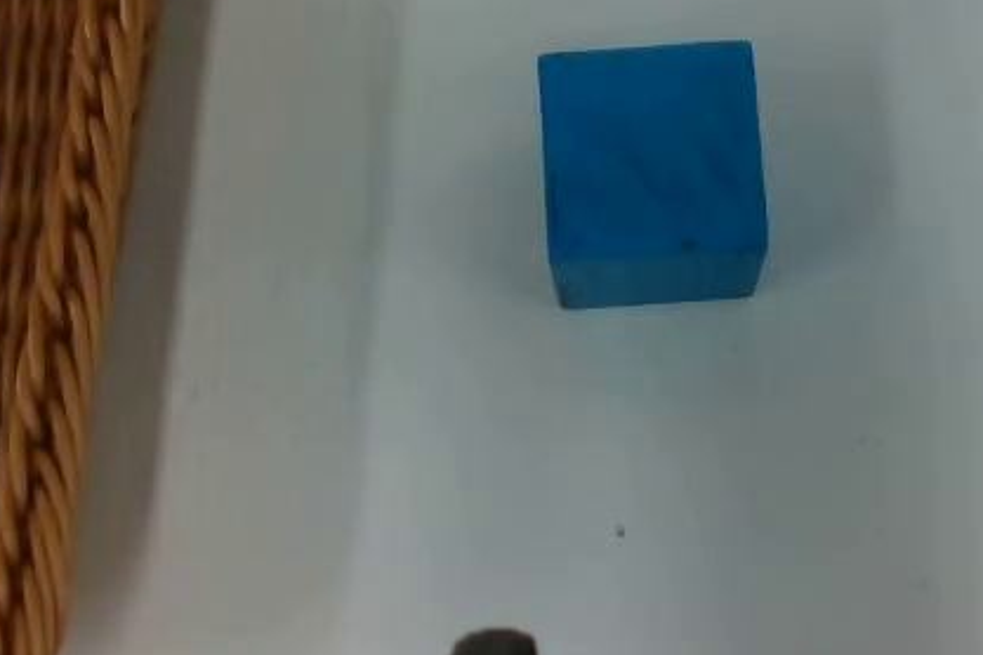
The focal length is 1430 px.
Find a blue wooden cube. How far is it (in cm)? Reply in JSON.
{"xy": [651, 173], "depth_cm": 32.0}
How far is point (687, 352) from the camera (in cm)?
36.3
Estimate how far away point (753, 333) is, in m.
0.364
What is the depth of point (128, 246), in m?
0.374
